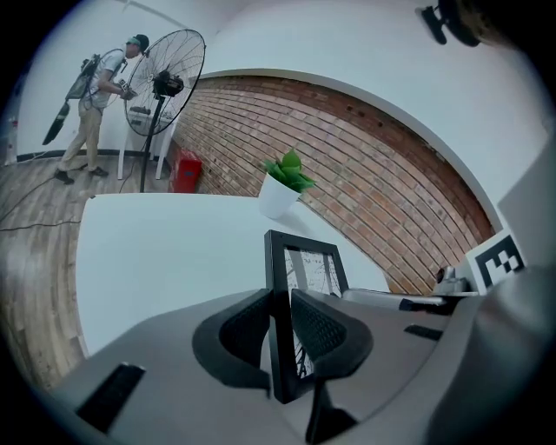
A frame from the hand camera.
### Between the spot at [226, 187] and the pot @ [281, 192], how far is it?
Around 87.9 centimetres.

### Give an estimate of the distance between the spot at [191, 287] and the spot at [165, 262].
About 4.4 centimetres, straight-line.

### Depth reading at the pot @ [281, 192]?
Looks like 30.2 centimetres.

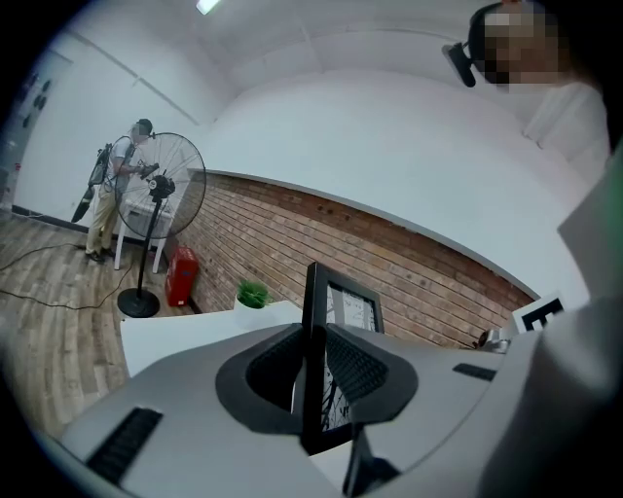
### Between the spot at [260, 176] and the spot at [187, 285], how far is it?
Around 123.1 centimetres.

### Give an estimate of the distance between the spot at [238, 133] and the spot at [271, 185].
About 94.9 centimetres, straight-line.

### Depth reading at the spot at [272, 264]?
Looks like 97.4 centimetres.

